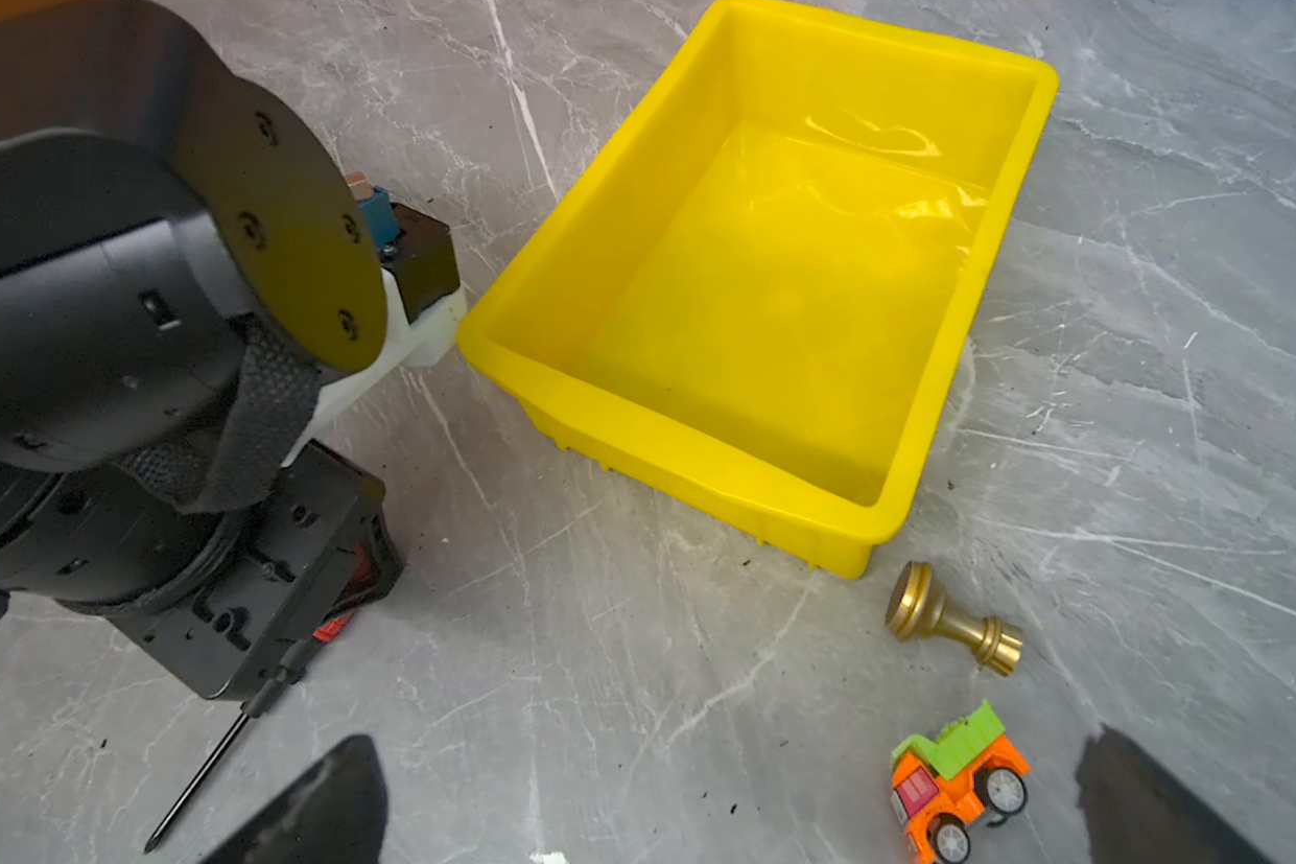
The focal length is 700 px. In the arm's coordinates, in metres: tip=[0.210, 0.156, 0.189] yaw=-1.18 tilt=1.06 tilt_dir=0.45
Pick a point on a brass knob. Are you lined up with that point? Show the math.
Brass knob: at (925, 611)
Spot straight below the gripper: (776, 829)
Error right in the image ~ 0.056 m
Error up in the image ~ 0.060 m
Image right, in the arm's axes = (cos(yaw), sin(yaw)) = (cos(-1.18), sin(-1.18)) = (0.381, -0.925)
Image up, in the arm's axes = (-sin(yaw), cos(yaw)) = (0.925, 0.381)
Move = error right * image right + error up * image up = 0.056 * (0.381, -0.925) + 0.060 * (0.925, 0.381) = (0.077, -0.029) m
New position = tip + move = (0.210, 0.156) + (0.077, -0.029) = (0.287, 0.127) m
Distance to move = sqrt(0.077**2 + (-0.029)**2) = 0.082 m
Lined up (within 0.02 m)? 0.082 >= 0.02, so no
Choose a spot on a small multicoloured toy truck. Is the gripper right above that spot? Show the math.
Small multicoloured toy truck: at (960, 776)
Spot straight below the gripper: (776, 829)
Error right in the image ~ 0.060 m
Error up in the image ~ 0.012 m
Image right, in the arm's axes = (cos(yaw), sin(yaw)) = (cos(-1.18), sin(-1.18)) = (0.381, -0.925)
Image up, in the arm's axes = (-sin(yaw), cos(yaw)) = (0.925, 0.381)
Move = error right * image right + error up * image up = 0.060 * (0.381, -0.925) + 0.012 * (0.925, 0.381) = (0.034, -0.051) m
New position = tip + move = (0.210, 0.156) + (0.034, -0.051) = (0.244, 0.105) m
Distance to move = sqrt(0.034**2 + (-0.051)**2) = 0.061 m
Lined up (within 0.02 m)? 0.061 >= 0.02, so no
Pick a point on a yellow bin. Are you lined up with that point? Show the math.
Yellow bin: at (724, 324)
Spot straight below the gripper: (776, 829)
Error right in the image ~ -0.018 m
Error up in the image ~ 0.202 m
Image right, in the arm's axes = (cos(yaw), sin(yaw)) = (cos(-1.18), sin(-1.18)) = (0.381, -0.925)
Image up, in the arm's axes = (-sin(yaw), cos(yaw)) = (0.925, 0.381)
Move = error right * image right + error up * image up = -0.018 * (0.381, -0.925) + 0.202 * (0.925, 0.381) = (0.180, 0.094) m
New position = tip + move = (0.210, 0.156) + (0.180, 0.094) = (0.390, 0.250) m
Distance to move = sqrt(0.180**2 + 0.094**2) = 0.203 m
Lined up (within 0.02 m)? 0.203 >= 0.02, so no
